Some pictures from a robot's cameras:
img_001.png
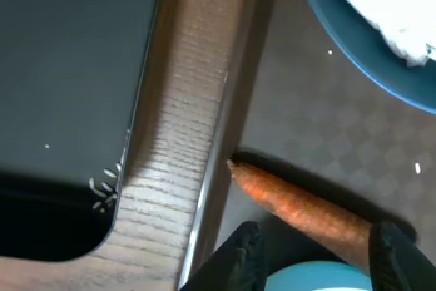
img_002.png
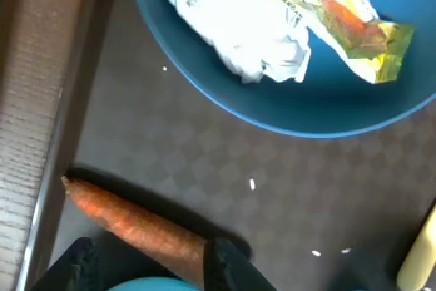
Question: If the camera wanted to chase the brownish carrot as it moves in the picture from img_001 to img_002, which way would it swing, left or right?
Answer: left

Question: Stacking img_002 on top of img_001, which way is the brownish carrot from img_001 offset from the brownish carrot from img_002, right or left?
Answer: right

